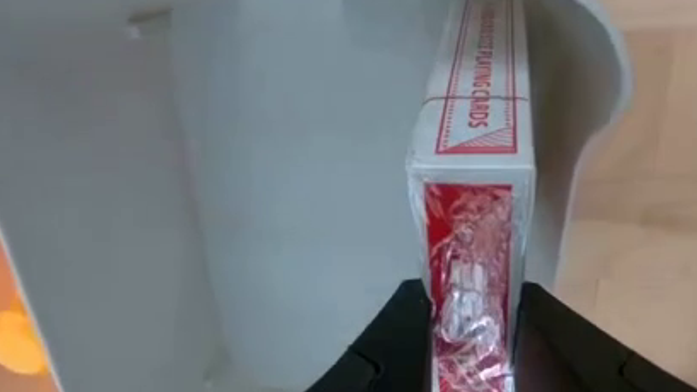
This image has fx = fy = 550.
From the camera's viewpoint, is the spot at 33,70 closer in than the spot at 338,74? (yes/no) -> Yes
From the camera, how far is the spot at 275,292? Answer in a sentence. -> The distance between the camera and the spot at 275,292 comes out to 23 centimetres.
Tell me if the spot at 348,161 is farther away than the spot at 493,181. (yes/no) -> Yes
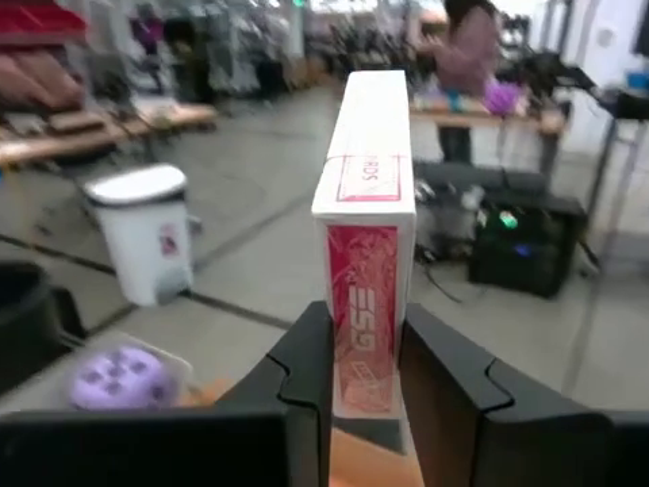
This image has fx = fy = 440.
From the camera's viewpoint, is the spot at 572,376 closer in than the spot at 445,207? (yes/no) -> Yes
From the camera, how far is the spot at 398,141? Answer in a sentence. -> The distance between the camera and the spot at 398,141 comes out to 10 centimetres.
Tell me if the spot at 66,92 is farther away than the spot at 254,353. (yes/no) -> Yes
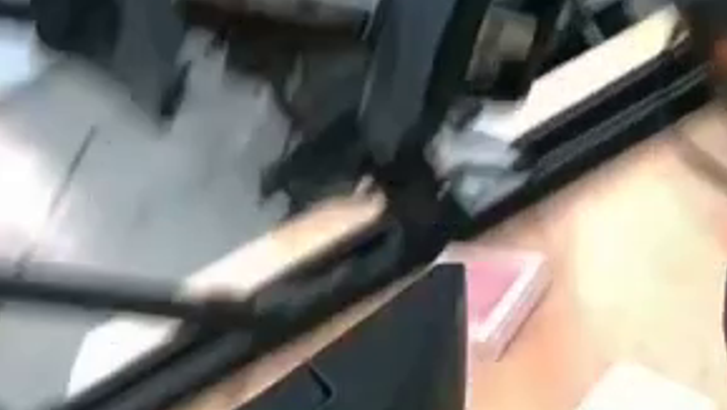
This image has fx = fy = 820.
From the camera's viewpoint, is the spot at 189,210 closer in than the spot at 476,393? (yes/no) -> No
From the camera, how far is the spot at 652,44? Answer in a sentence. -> The distance between the camera and the spot at 652,44 comes out to 67 centimetres.
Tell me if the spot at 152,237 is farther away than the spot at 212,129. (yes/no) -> No
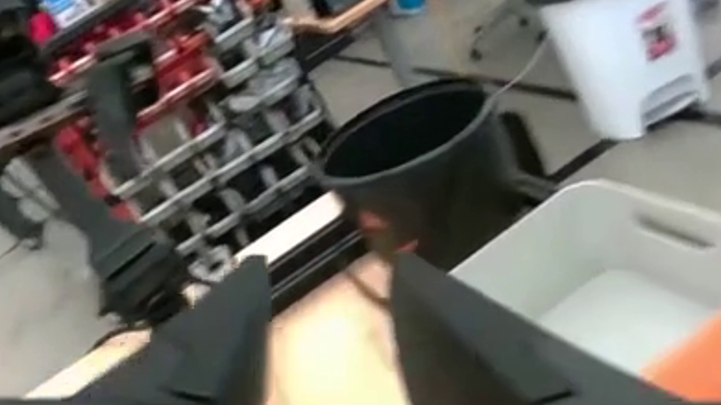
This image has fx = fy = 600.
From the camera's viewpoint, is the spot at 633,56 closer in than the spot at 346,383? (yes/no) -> No
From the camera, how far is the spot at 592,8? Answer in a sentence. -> The distance between the camera and the spot at 592,8 comes out to 186 centimetres.
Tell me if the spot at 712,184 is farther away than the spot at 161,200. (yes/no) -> No
